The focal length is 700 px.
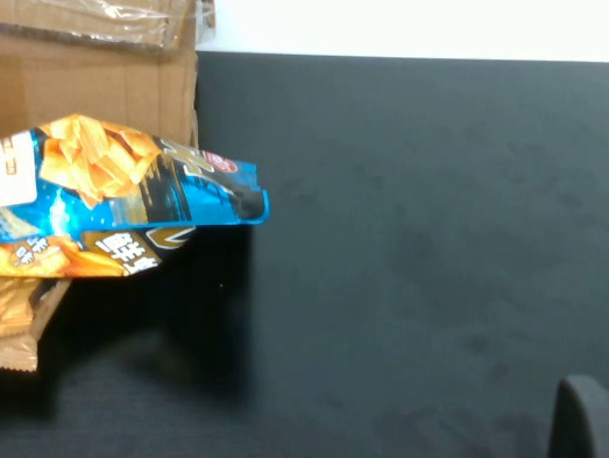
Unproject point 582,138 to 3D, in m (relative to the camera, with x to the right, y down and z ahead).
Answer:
(0.225, -0.074, 0.566)

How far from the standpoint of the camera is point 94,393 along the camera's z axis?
34.2 cm

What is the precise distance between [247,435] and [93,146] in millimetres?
153

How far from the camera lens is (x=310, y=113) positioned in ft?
1.763

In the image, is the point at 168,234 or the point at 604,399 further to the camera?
the point at 168,234

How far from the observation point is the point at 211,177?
1.086 feet

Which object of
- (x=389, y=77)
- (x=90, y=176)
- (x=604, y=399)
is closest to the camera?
(x=604, y=399)

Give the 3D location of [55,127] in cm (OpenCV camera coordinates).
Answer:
(-11.1, -4.5, 31.5)

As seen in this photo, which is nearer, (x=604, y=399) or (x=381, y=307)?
(x=604, y=399)

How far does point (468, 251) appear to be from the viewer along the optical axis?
45.3cm

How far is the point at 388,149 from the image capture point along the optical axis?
51.9cm

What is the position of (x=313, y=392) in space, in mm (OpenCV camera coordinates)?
(5, 84, 359)

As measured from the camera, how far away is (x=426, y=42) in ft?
2.067

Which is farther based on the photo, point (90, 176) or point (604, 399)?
point (90, 176)

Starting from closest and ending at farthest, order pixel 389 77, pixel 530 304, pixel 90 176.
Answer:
1. pixel 90 176
2. pixel 530 304
3. pixel 389 77

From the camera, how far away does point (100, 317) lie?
1.227 feet

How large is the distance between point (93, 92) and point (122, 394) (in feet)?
0.489

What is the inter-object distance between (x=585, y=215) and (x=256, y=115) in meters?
0.248

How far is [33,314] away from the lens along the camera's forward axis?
0.335m

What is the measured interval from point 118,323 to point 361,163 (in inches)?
8.43

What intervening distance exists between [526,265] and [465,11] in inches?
10.71

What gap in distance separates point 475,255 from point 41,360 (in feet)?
0.867

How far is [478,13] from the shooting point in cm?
62.0
